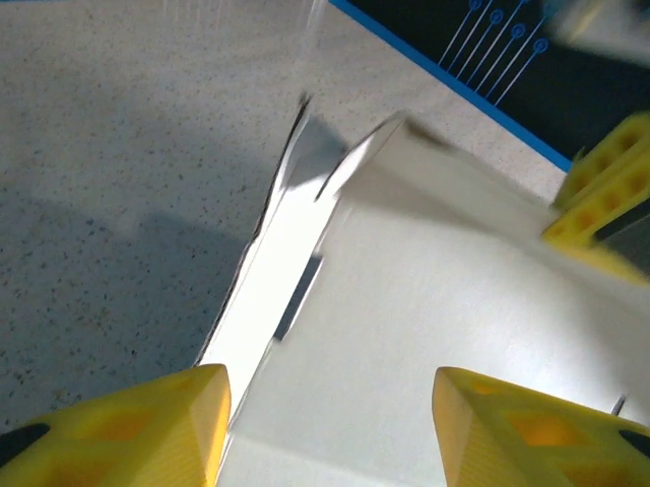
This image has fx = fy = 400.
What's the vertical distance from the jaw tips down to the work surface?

approx. 134 millimeters

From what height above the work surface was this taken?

approx. 222 millimeters

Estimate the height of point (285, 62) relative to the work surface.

approx. 0 millimeters

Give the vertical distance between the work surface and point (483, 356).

approx. 78 millimeters

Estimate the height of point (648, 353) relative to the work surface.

approx. 92 millimeters

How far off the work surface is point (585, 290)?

approx. 108 millimeters

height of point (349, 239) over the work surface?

approx. 105 millimeters

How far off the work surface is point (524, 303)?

approx. 99 millimeters

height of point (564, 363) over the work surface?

approx. 81 millimeters

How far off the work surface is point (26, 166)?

approx. 0 millimeters

